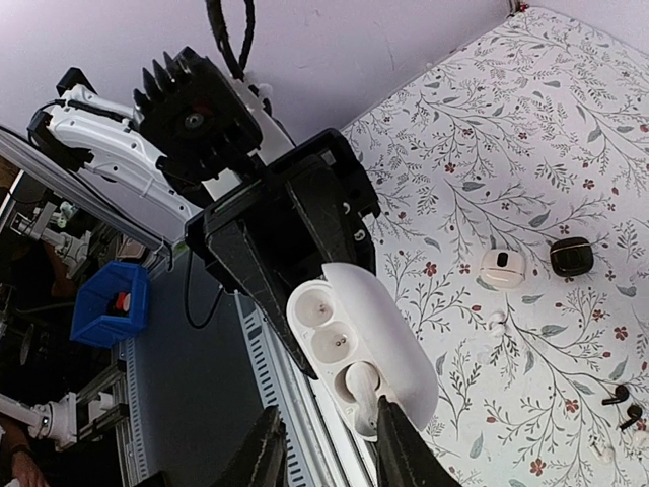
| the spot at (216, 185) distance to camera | 17.8 centimeters |
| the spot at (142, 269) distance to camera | 74.0 centimeters |
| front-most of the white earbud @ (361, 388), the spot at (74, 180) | the white earbud @ (361, 388) |
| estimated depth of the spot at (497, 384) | 32.7 centimeters |
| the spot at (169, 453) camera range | 50.6 centimeters |
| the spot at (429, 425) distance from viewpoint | 34.4 centimeters |
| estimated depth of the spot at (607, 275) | 30.7 centimeters |
